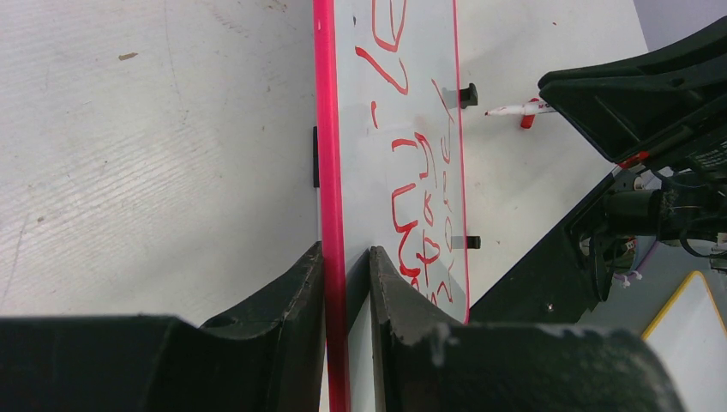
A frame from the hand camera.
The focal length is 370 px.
| forward gap from the jaw tips along the gripper's pointing direction to the white marker (centimeters) | 17.3 |
| required lateral move for the white marker | right |
